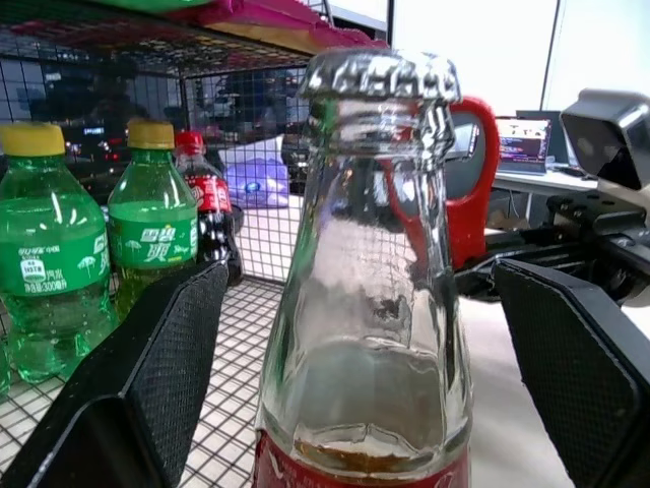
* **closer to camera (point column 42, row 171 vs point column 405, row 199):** Point column 405, row 199.
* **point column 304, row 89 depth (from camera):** 3.4 in.
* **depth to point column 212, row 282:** 3.7 in.
